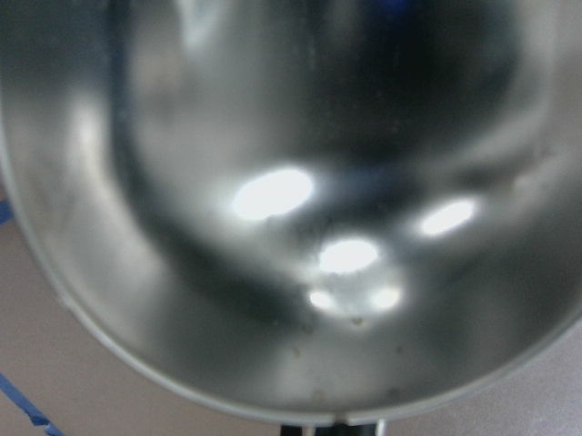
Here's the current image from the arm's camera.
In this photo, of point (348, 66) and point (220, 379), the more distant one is point (348, 66).
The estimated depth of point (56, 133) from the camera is 5 in.
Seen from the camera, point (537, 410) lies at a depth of 10 in.
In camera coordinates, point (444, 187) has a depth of 6 in.
